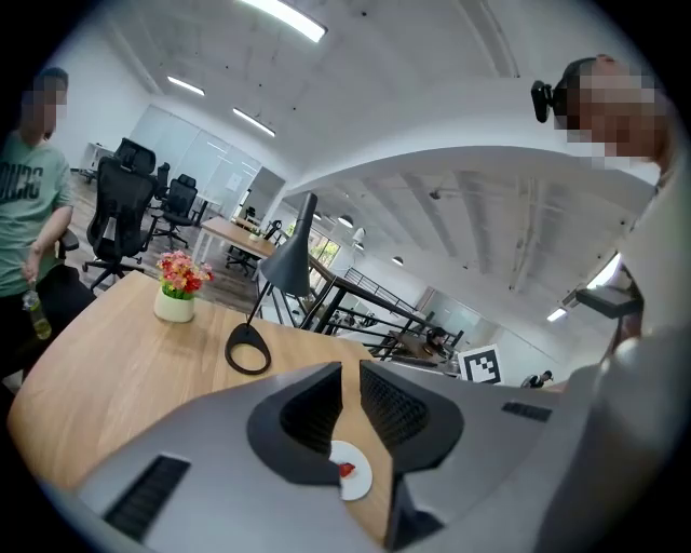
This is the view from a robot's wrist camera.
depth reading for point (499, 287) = 4.08 m
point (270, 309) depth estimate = 1.89 m
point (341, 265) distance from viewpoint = 6.18 m
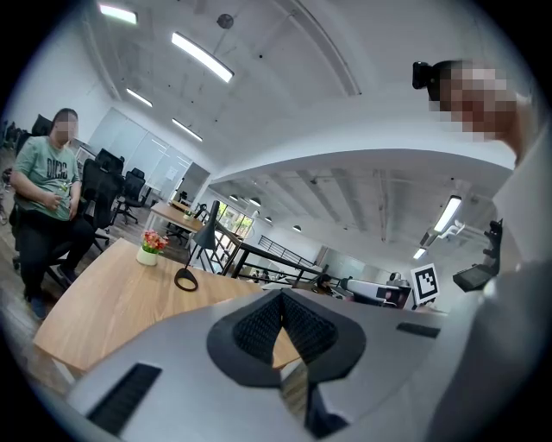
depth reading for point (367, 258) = 4.79 m
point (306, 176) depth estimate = 3.81 m
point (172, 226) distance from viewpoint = 3.03 m
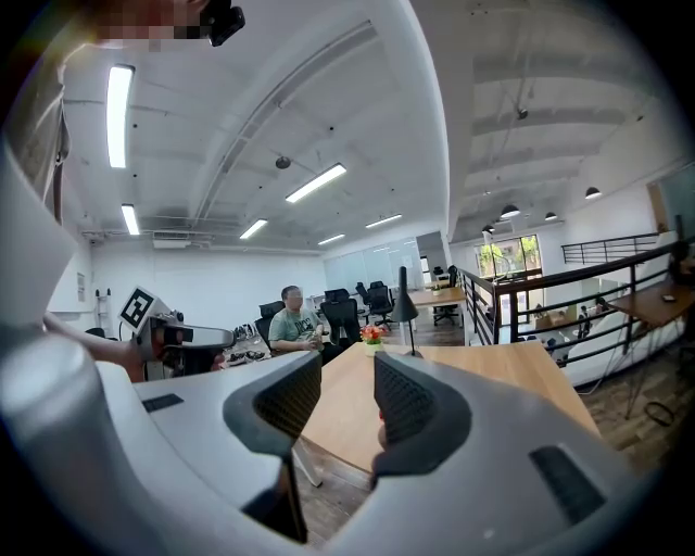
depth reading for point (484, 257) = 5.06 m
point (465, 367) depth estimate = 0.61 m
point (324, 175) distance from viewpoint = 2.18 m
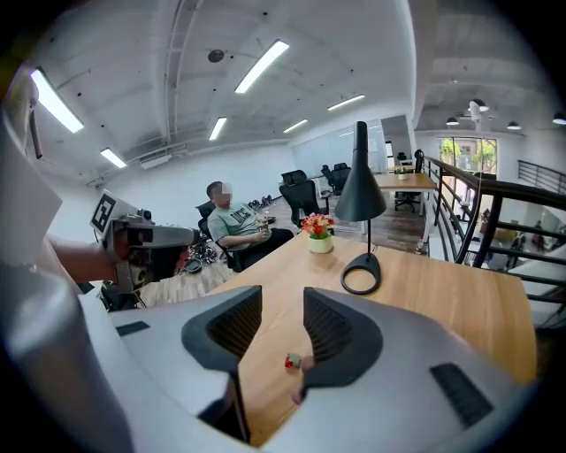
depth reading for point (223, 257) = 2.42 m
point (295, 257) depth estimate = 0.67 m
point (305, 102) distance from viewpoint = 3.76 m
